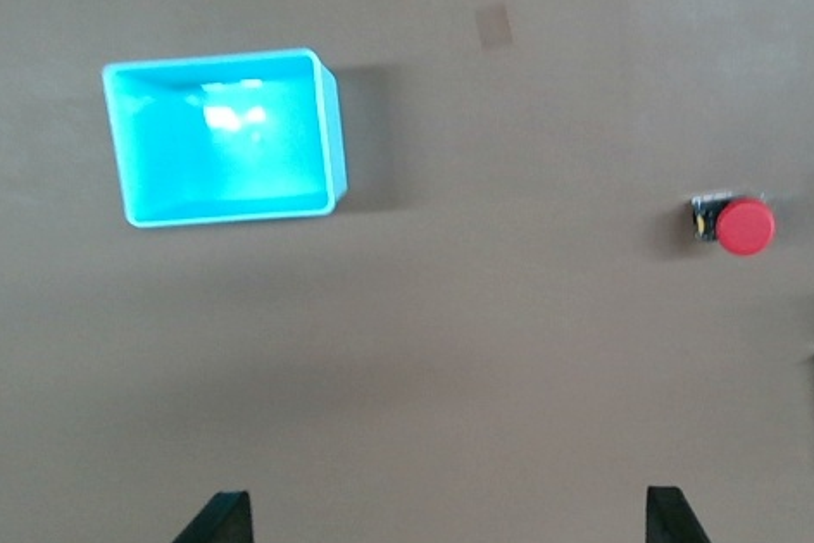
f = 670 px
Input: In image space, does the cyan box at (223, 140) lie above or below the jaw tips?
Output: above
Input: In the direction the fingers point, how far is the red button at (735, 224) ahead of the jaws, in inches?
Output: about 11.3 inches
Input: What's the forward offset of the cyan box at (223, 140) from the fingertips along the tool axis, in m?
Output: about 0.359 meters
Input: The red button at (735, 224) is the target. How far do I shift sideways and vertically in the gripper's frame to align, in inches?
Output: 6.7 inches to the right, 2.2 inches up
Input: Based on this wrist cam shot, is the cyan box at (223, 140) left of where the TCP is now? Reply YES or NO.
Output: YES
